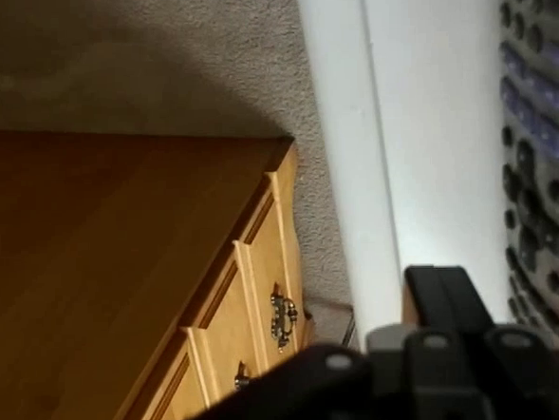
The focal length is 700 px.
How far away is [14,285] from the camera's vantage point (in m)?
0.769

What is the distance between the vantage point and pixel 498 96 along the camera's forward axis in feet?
0.656

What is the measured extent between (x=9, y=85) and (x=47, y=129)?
0.282 feet

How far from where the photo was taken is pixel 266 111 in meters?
0.994

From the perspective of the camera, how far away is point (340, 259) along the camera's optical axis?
1.065 m

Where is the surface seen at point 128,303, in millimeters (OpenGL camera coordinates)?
(-153, -96, -717)

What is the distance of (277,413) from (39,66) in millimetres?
1049

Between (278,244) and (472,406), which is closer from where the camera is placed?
(472,406)

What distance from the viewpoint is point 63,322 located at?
70.3 cm

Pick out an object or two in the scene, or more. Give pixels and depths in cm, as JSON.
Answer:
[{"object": "remote control", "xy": [542, 114], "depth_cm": 16.6}]

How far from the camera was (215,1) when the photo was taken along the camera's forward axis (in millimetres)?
926

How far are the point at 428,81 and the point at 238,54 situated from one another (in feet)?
2.550

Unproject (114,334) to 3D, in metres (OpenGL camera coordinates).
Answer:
(-0.159, -0.121, -0.679)

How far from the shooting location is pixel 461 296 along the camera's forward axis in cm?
14.8

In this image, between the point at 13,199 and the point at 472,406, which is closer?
the point at 472,406

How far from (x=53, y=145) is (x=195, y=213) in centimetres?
34.4

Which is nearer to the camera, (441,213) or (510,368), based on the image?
(510,368)

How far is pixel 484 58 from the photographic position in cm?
19.5
